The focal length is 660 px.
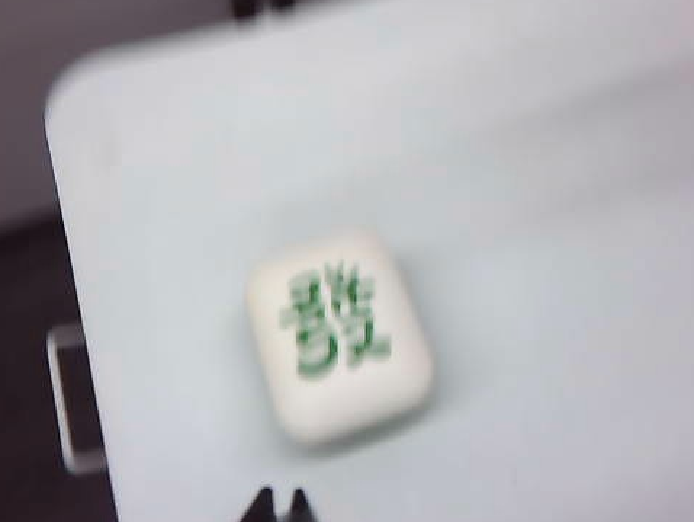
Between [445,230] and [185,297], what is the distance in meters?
0.175

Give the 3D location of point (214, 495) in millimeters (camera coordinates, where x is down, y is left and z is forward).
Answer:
(132, 75, 375)

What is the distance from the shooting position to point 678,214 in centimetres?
42.3

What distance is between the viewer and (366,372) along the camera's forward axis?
1.113 ft

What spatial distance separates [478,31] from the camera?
492 mm

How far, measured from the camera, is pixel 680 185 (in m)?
0.431

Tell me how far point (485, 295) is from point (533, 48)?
0.648 feet

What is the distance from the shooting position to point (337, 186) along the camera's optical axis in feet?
1.484

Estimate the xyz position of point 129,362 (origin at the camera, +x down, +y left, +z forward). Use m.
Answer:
(0.063, 0.136, 0.413)

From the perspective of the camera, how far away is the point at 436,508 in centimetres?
36.2

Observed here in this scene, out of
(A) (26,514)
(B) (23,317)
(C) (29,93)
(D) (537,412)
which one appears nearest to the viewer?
(D) (537,412)

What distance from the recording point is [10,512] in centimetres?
114.0

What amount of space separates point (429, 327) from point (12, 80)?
0.775 m

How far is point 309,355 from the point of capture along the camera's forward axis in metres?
0.342

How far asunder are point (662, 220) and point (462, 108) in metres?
0.152

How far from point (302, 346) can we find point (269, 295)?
0.034 meters

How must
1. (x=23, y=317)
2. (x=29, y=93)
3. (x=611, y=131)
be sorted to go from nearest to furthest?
1. (x=611, y=131)
2. (x=29, y=93)
3. (x=23, y=317)

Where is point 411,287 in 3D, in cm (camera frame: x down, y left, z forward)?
(1.7, -4.1, 41.8)

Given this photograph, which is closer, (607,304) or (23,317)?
(607,304)

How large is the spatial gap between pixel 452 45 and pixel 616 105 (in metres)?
0.124

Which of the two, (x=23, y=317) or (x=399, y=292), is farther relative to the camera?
(x=23, y=317)

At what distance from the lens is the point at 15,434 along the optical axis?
119.4 cm

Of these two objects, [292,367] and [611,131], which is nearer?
[292,367]
